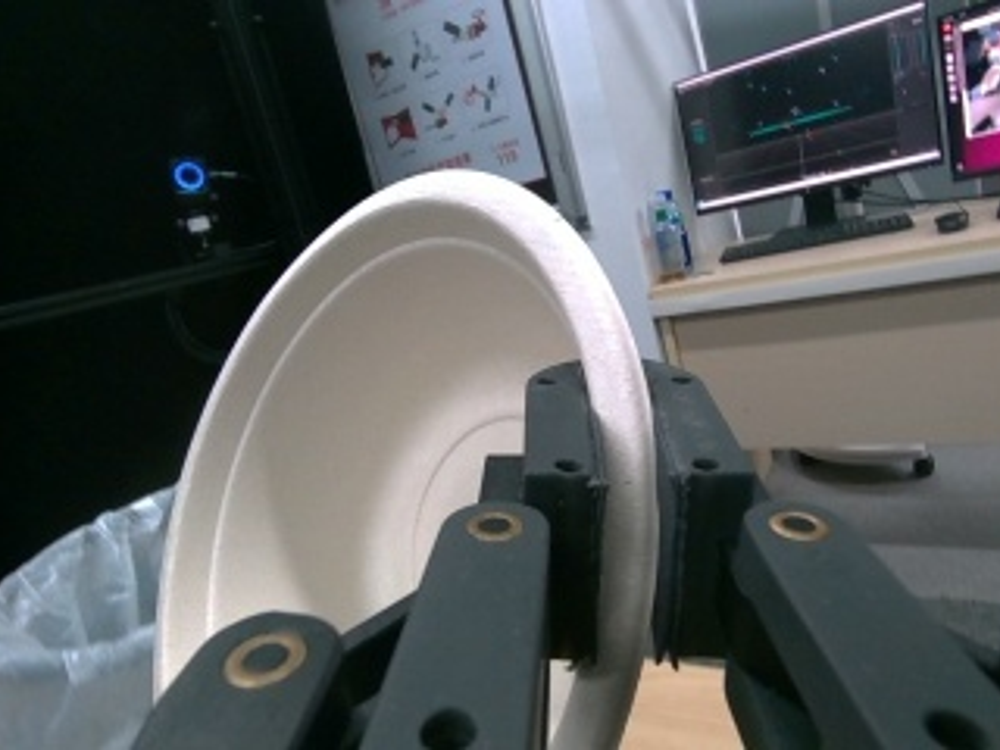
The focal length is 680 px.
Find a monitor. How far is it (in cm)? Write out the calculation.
Pixel: (807, 117)
Endpoints: (790, 44), (837, 187)
Size in the image = √((837 - 790)² + (187 - 44)²) = 151 px
Real size ≈ 35.5 cm
Distance from the camera = focal length × real size / size in the image = 680 × 35.5 / 151 = 159.9 cm
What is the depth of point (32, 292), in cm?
122.6
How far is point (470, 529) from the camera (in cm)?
7.2
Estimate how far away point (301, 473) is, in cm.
20.1
